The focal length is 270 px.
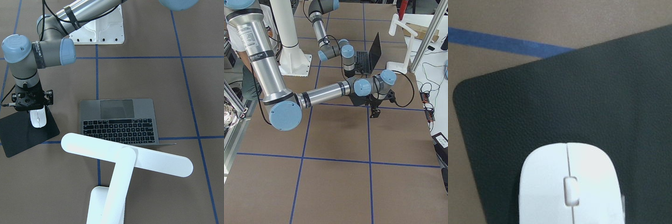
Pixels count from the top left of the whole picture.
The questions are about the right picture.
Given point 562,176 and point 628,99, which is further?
point 628,99

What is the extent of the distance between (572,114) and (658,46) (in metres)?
0.076

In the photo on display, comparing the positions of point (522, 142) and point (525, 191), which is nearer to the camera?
point (525, 191)

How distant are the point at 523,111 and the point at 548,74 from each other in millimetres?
30

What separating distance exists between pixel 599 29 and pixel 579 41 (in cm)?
1.6

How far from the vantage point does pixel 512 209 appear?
166mm

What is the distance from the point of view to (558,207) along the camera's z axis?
0.143 metres

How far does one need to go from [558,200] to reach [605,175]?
0.029 m

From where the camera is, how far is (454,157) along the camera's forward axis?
0.548ft

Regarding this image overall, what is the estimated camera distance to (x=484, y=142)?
0.556 feet

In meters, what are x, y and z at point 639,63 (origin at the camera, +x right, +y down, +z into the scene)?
(0.053, -0.033, 0.187)

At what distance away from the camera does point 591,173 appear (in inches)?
5.95

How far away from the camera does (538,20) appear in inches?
7.24

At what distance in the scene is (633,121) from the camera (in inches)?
7.12

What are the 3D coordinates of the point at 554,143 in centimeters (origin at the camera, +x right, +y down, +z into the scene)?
(-0.3, 2.0, 17.4)

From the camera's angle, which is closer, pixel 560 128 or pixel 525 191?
pixel 525 191

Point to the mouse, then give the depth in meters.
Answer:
[570, 208], 0.143 meters

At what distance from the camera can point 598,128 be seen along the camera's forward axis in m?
0.178
